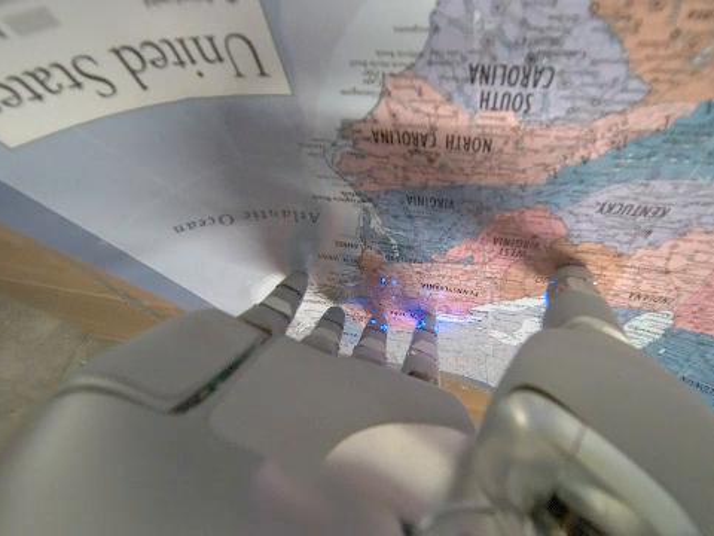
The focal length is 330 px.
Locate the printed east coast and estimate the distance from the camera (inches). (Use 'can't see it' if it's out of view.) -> 510,164, 3.3 inches
